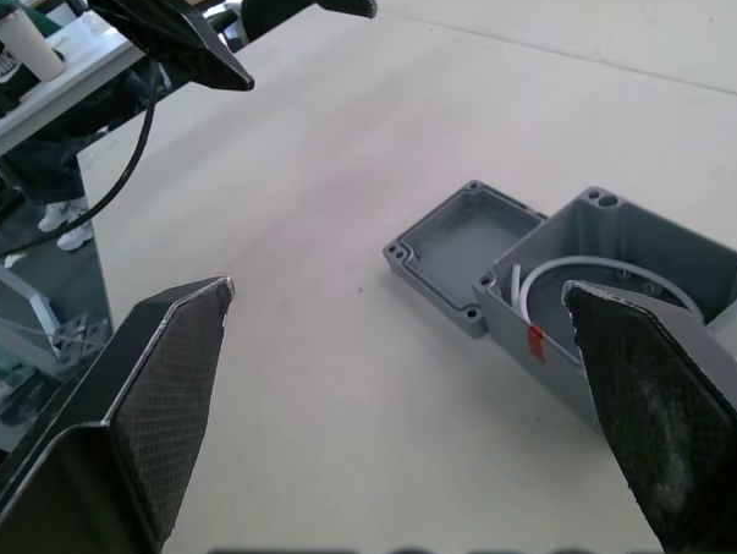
**Please estimate how far the surface at (215, 330) lies from the surface at (550, 230). Tell me briefly.**
Roughly 17.0cm.

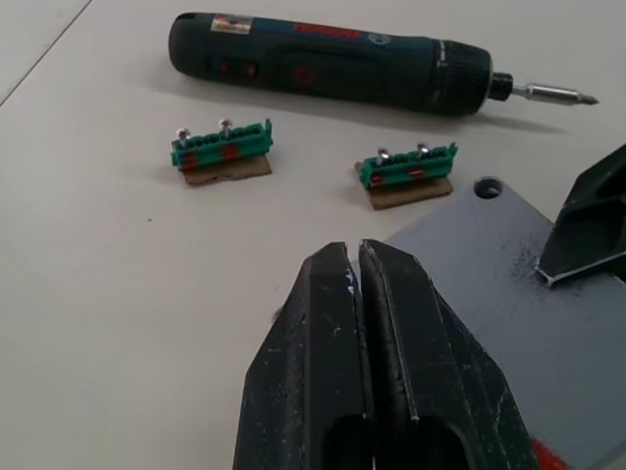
**Please estimate how far the surface at (184, 252) lies from the surface at (284, 126). Tell me briefly.**
Roughly 8.8cm.

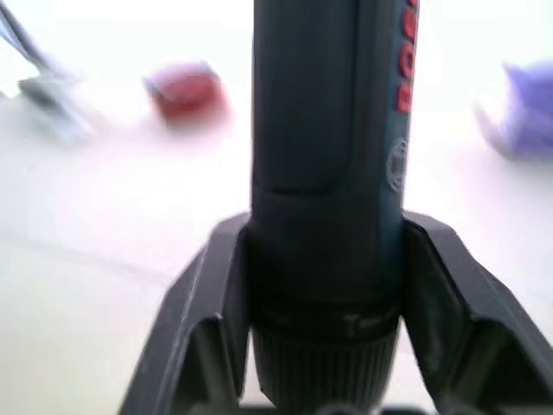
**Please estimate how far the surface at (539, 335) lies from the surface at (233, 385). Tell me briefly.**
Roughly 5.5cm.

